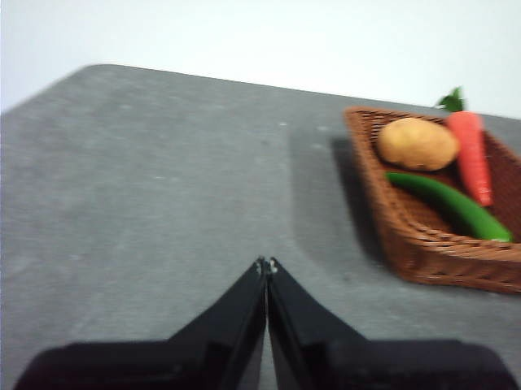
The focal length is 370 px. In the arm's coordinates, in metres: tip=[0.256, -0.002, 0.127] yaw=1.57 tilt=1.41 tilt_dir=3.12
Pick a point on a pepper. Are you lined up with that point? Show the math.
Pepper: pixel (450, 205)
Where the gripper would land if lowered vertically: below the image
Error right in the image ≈ 0.191 m
Error up in the image ≈ 0.209 m
Image right, in the arm's axes = (cos(yaw), sin(yaw)) = (cos(1.57), sin(1.57)) = (0.001, 1.000)
Image up, in the arm's axes = (-sin(yaw), cos(yaw)) = (-1.000, 0.001)
Move = error right × image right + error up × image up = 0.191 × (0.001, 1.000) + 0.209 × (-1.000, 0.001) = (-0.209, 0.191) m
Target = tip + move = (0.256, -0.002) + (-0.209, 0.191) = (0.047, 0.189) m
Distance to move = √((-0.209)² + 0.191²) = 0.283 m
Lined up (within 0.02 m)? 0.283 ≥ 0.02, so no
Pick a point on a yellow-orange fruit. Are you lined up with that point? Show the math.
Yellow-orange fruit: pixel (417, 143)
Where the gripper would land if lowered vertically: below the image
Error right in the image ≈ 0.185 m
Error up in the image ≈ 0.308 m
Image right, in the arm's axes = (cos(yaw), sin(yaw)) = (cos(1.57), sin(1.57)) = (0.001, 1.000)
Image up, in the arm's axes = (-sin(yaw), cos(yaw)) = (-1.000, 0.001)
Move = error right × image right + error up × image up = 0.185 × (0.001, 1.000) + 0.308 × (-1.000, 0.001) = (-0.308, 0.185) m
Target = tip + move = (0.256, -0.002) + (-0.308, 0.185) = (-0.052, 0.183) m
Distance to move = √((-0.308)² + 0.185²) = 0.359 m
Lined up (within 0.02 m)? 0.359 ≥ 0.02, so no
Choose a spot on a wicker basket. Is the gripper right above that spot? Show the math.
Wicker basket: pixel (400, 236)
Where the gripper would land if lowered vertically: below the image
Error right in the image ≈ 0.107 m
Error up in the image ≈ 0.120 m
Image right, in the arm's axes = (cos(yaw), sin(yaw)) = (cos(1.57), sin(1.57)) = (0.001, 1.000)
Image up, in the arm's axes = (-sin(yaw), cos(yaw)) = (-1.000, 0.001)
Move = error right × image right + error up × image up = 0.107 × (0.001, 1.000) + 0.120 × (-1.000, 0.001) = (-0.120, 0.107) m
Target = tip + move = (0.256, -0.002) + (-0.120, 0.107) = (0.136, 0.105) m
Distance to move = √((-0.120)² + 0.107²) = 0.161 m
Lined up (within 0.02 m)? 0.161 ≥ 0.02, so no
